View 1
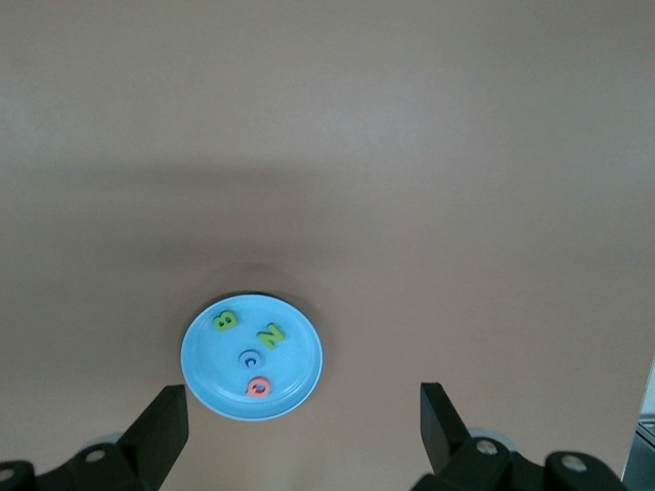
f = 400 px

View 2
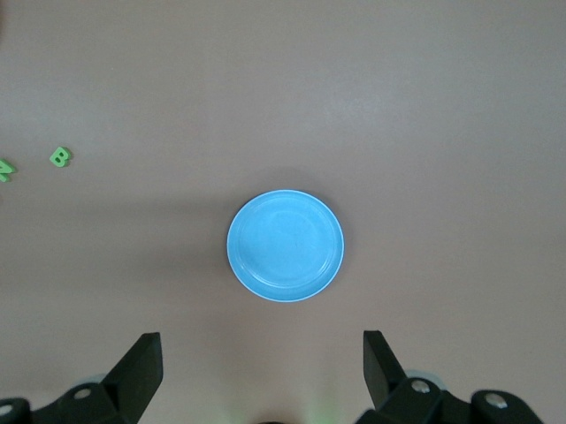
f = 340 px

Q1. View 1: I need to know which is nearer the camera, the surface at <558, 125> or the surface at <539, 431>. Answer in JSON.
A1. {"value": "surface at <558, 125>"}

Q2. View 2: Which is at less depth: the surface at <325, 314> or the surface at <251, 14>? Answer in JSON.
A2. {"value": "surface at <251, 14>"}

